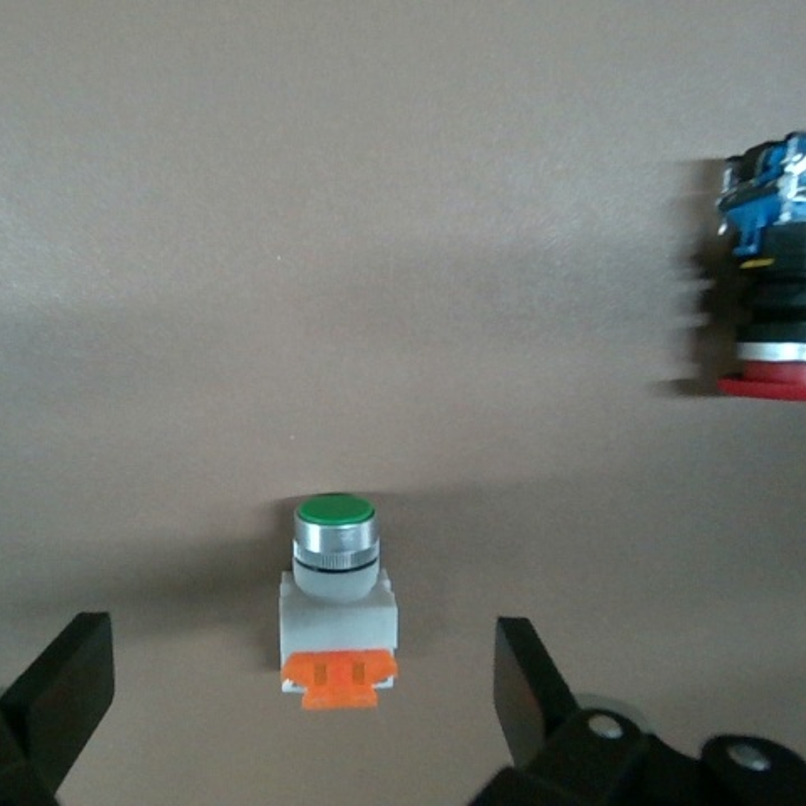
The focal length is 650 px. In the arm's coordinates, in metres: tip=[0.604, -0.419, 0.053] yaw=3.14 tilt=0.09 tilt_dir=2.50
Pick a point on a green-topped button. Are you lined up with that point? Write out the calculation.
Green-topped button: pixel (338, 507)
Going straight down, the gripper lands at: (304, 598)
Offset right in the image ≈ 0.012 m
Offset up in the image ≈ 0.025 m
Image right, in the arm's axes = (cos(yaw), sin(yaw)) = (cos(3.14), sin(3.14)) = (-1.000, 0.002)
Image up, in the arm's axes = (-sin(yaw), cos(yaw)) = (-0.002, -1.000)
Move = offset right · image right + offset up · image up = 0.012 · (-1.000, 0.002) + 0.025 · (-0.002, -1.000) = (-0.012, -0.025) m
New position = tip + move = (0.604, -0.419) + (-0.012, -0.025) = (0.592, -0.444) m
Distance to move = √((-0.012)² + (-0.025)²) = 0.028 m
Lined up (within 0.02 m)? 0.028 ≥ 0.02, so no
